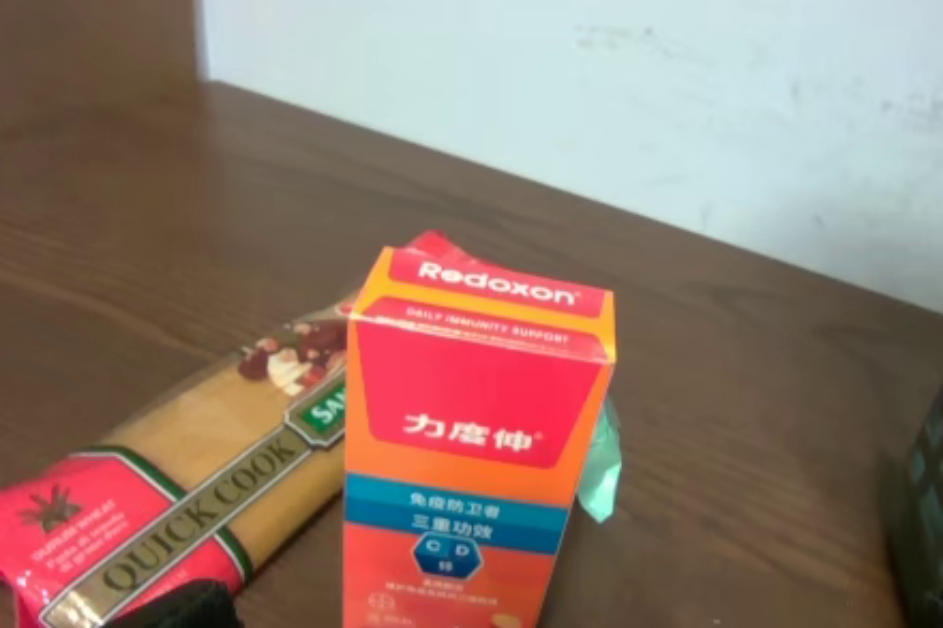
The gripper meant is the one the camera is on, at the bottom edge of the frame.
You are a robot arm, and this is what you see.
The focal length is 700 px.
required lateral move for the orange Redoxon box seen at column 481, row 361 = left
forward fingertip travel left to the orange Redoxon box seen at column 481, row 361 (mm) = 91
